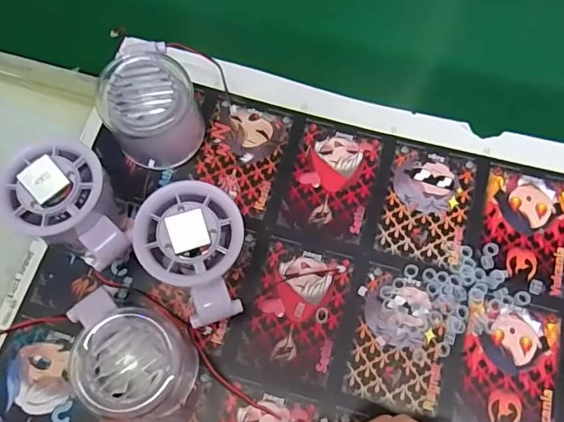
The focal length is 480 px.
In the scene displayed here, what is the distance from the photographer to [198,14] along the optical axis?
0.663 m

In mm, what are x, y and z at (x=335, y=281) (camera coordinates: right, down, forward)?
(35, 46, 312)

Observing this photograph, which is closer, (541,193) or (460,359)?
(460,359)

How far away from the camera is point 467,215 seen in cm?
32.6

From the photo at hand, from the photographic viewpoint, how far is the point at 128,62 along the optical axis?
0.295 m

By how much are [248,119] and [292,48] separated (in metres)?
0.451

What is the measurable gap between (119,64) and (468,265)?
0.828 feet

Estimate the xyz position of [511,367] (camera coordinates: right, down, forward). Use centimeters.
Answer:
(14.1, 9.6, 29.1)

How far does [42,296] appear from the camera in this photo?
30.7cm

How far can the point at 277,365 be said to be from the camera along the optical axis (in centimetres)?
29.4

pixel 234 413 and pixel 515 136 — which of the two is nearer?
pixel 234 413

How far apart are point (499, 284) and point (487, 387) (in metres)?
0.064

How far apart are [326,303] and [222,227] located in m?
0.086

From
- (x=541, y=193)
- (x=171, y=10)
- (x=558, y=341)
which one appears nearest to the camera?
(x=558, y=341)

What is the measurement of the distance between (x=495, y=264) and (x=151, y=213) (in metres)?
0.218

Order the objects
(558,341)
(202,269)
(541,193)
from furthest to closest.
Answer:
(541,193) → (558,341) → (202,269)

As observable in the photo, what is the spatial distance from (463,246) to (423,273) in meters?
0.033

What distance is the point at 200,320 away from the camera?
27.5 cm

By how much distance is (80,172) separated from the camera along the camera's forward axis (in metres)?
0.282

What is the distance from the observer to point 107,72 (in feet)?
0.973

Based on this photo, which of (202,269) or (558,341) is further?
(558,341)

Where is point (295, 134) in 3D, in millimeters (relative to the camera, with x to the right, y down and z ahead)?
(10, -55, 349)

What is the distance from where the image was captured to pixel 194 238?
0.267m
